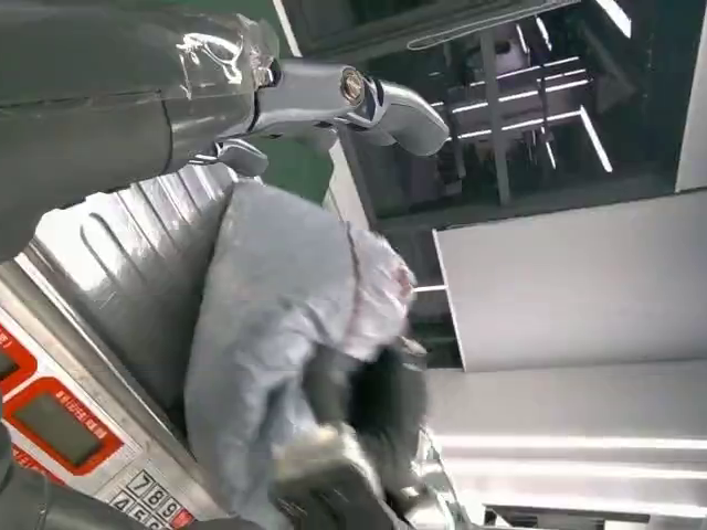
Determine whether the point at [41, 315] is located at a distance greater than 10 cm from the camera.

yep

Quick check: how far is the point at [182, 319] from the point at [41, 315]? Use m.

0.105 m

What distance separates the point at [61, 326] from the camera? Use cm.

21.3 cm

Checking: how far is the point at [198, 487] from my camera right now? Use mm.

296 mm

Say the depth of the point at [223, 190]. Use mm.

382 mm

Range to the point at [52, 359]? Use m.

0.213 m

